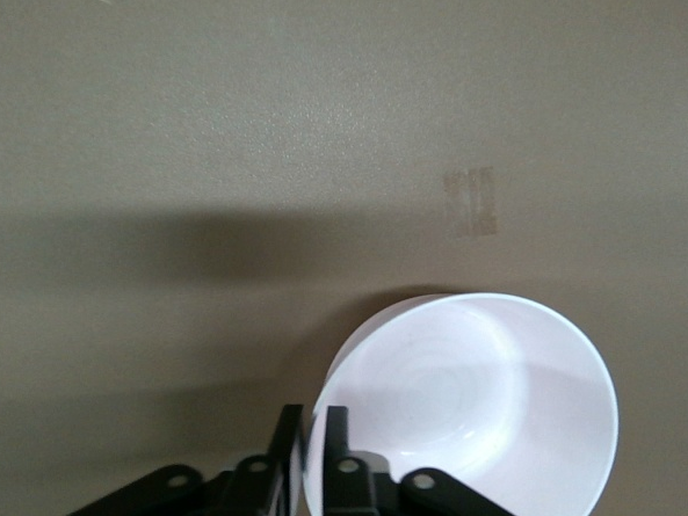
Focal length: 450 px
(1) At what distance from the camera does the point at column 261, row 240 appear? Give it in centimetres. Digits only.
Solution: 17.5
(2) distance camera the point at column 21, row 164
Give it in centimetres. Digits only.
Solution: 15.8
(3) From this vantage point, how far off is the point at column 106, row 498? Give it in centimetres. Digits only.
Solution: 10.3
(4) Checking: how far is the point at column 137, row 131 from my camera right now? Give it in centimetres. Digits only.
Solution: 16.3
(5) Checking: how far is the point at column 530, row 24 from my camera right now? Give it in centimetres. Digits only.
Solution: 17.9
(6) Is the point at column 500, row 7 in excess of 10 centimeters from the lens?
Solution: Yep
